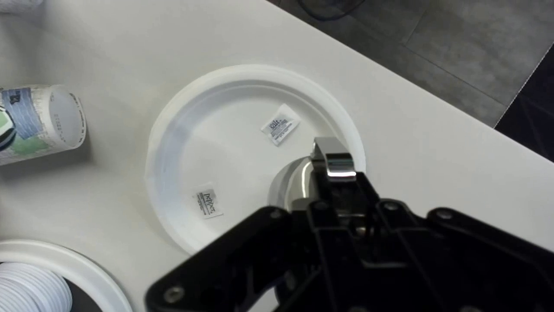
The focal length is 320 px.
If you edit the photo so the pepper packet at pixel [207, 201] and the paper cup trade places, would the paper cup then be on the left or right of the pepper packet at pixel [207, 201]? right
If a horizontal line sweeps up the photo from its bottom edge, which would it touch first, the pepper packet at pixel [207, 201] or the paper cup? the pepper packet
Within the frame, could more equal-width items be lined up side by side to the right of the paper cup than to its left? yes
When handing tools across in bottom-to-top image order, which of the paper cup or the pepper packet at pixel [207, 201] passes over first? the pepper packet
